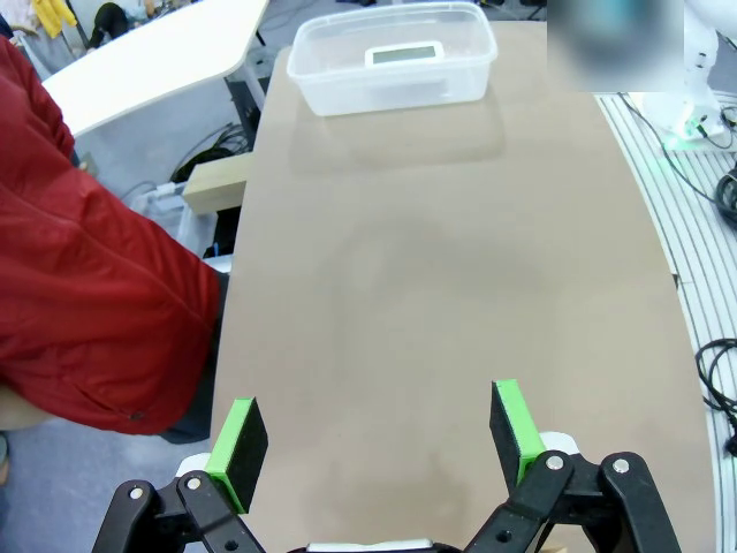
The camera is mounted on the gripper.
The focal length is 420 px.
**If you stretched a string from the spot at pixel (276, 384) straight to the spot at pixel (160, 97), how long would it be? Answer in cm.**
about 78.0 cm

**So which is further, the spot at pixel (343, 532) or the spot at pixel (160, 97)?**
the spot at pixel (160, 97)

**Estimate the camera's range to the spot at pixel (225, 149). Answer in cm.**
about 197.0 cm

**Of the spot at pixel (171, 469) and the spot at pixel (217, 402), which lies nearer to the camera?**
the spot at pixel (217, 402)

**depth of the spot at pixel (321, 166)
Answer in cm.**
about 62.1 cm

